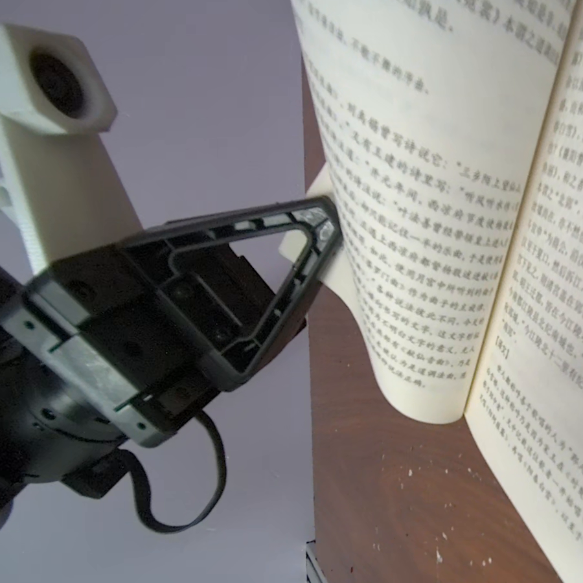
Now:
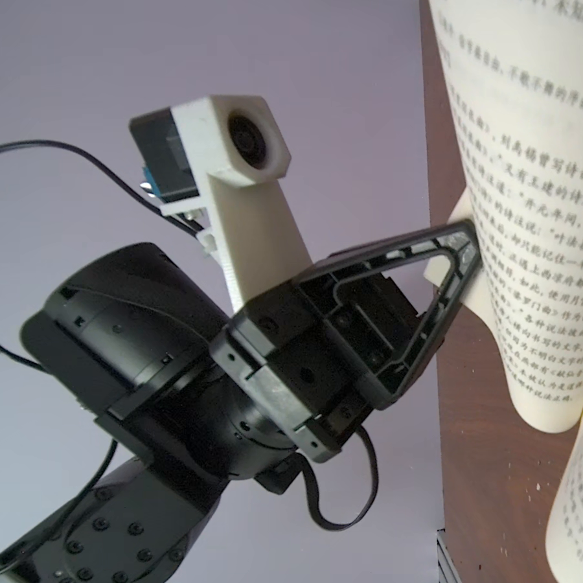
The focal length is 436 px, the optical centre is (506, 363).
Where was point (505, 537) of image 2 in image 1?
[378, 532]
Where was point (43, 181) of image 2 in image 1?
out of view
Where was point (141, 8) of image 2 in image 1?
out of view
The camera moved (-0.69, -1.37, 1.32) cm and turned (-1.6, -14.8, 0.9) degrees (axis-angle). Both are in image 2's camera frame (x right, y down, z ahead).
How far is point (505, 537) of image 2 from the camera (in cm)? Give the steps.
Same point in image 1: (378, 532)
Lens distortion: small, but non-square pixels can throw off triangulation
Depth by eye ≈ 33.1 cm
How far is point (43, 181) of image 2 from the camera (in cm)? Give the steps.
Same point in image 1: out of view, so can't triangulate
Depth by eye ≈ 46.3 cm
